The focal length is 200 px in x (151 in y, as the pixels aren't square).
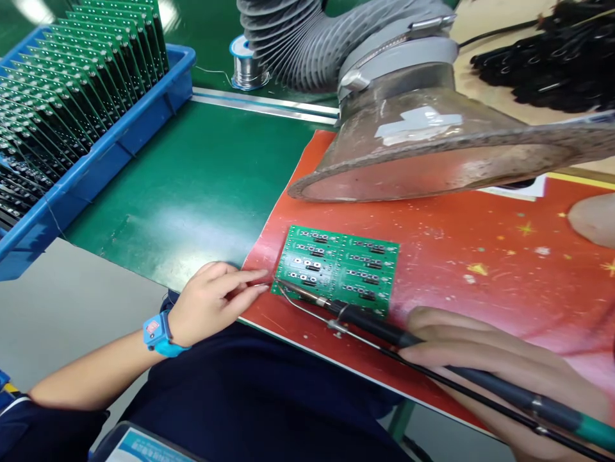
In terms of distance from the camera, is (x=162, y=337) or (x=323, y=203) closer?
(x=162, y=337)

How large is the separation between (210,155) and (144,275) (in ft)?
0.867

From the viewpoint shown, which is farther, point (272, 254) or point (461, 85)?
point (461, 85)

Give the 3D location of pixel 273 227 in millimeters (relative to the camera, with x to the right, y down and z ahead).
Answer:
(-42, -7, 283)

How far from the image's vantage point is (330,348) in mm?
267

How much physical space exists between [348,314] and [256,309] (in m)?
0.099

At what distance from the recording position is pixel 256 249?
0.882ft

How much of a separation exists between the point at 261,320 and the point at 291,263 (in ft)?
0.323

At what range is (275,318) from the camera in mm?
255

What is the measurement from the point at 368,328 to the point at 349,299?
6.3 centimetres

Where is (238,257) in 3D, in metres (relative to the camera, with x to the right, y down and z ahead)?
(-0.084, 0.048, 0.260)

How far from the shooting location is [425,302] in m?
0.311

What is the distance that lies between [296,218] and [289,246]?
55 millimetres

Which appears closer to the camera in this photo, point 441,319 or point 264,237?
point 441,319

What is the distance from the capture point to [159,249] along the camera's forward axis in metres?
0.228

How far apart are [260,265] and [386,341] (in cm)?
13.7

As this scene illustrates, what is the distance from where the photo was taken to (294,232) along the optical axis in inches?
10.94

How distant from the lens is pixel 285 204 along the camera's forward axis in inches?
11.63

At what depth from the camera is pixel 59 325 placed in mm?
586

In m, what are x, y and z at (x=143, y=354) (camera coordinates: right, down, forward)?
(-0.155, 0.172, 0.160)

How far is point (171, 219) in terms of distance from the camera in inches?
9.59
